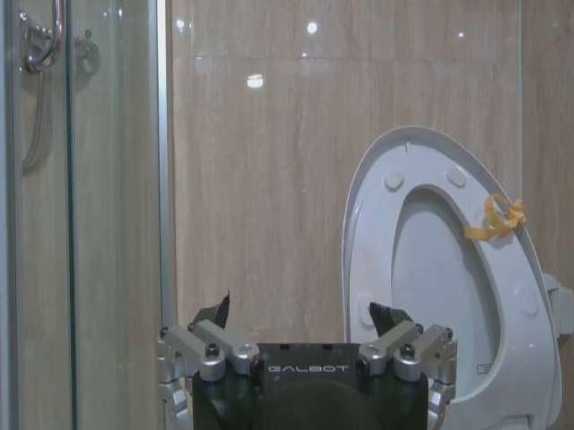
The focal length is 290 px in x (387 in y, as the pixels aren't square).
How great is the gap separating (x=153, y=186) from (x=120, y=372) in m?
0.327

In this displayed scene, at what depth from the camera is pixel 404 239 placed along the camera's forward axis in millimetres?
598

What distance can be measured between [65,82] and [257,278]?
20.73 inches

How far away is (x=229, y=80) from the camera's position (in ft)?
2.706

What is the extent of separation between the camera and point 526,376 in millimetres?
511

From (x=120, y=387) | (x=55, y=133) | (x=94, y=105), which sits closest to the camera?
(x=55, y=133)

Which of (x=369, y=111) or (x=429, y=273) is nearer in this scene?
(x=429, y=273)

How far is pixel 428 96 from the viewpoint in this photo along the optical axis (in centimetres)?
88.6

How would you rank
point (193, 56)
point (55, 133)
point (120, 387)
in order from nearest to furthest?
point (55, 133) < point (120, 387) < point (193, 56)

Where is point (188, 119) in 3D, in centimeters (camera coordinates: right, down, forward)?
(-27.5, -20.8, 80.8)

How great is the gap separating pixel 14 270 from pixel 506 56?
1.245 metres

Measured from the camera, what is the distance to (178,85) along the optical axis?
0.808 metres

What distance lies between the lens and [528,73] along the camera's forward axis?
90.0 cm

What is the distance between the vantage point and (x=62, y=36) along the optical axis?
1.379ft

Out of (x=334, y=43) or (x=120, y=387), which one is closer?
(x=120, y=387)

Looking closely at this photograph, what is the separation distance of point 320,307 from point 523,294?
0.458 metres

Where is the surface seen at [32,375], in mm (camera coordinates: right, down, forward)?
(-311, 144, 357)

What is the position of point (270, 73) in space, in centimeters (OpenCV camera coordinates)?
(-5.1, -31.6, 83.8)

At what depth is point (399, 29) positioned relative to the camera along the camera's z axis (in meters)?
0.881

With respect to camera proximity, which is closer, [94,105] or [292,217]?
[94,105]

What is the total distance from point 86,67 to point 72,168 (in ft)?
0.458

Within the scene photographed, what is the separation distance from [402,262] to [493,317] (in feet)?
0.654

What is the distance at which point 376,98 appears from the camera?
868 mm
